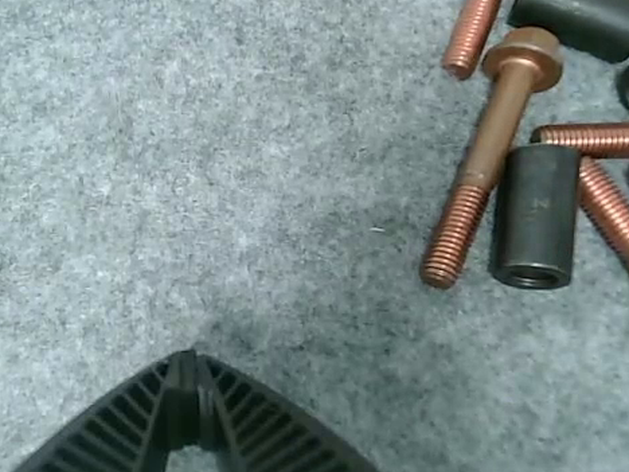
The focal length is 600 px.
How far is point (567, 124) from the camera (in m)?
0.17
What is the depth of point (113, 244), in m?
0.16
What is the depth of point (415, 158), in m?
0.17
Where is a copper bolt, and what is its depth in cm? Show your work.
Pixel: (523, 63)
Edges: (422, 264), (541, 29)
Size in pixels = sqrt((541 - 422)**2 + (264 - 29)**2) = 263 px
Physical size ~ 7.1 cm
Depth = focal length * physical size / size in pixels = 600 * 7.1 / 263 = 16.2 cm
